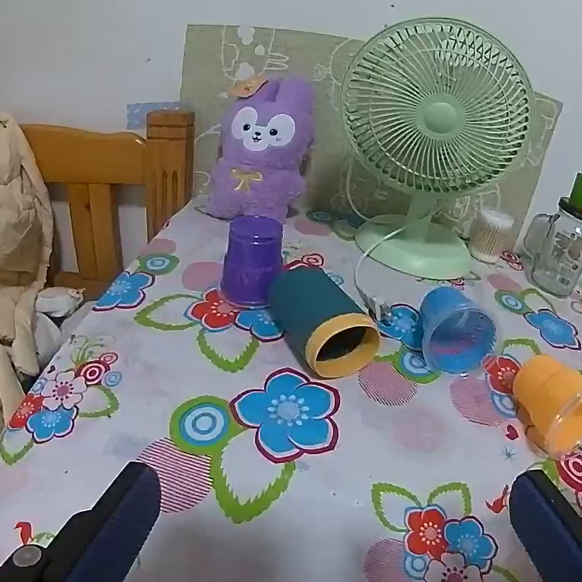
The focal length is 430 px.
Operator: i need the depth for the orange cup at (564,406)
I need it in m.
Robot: 0.304
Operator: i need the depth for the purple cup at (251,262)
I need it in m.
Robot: 0.402
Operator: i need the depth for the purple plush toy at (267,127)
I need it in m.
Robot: 0.526
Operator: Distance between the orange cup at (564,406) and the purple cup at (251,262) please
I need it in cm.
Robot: 30.8
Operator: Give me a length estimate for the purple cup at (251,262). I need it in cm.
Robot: 9.1
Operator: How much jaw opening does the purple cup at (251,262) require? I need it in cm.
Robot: 5.7
